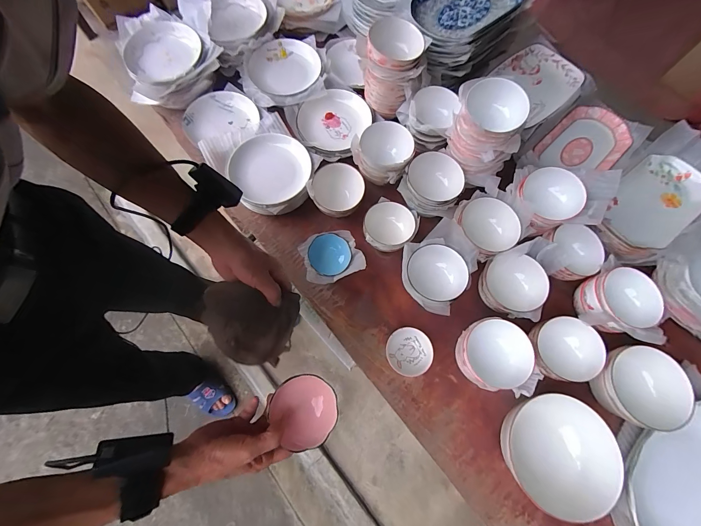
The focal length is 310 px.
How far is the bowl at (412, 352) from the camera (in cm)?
67.5
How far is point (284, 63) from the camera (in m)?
0.88
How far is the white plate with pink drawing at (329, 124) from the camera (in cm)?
85.2
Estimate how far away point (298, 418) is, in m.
0.42
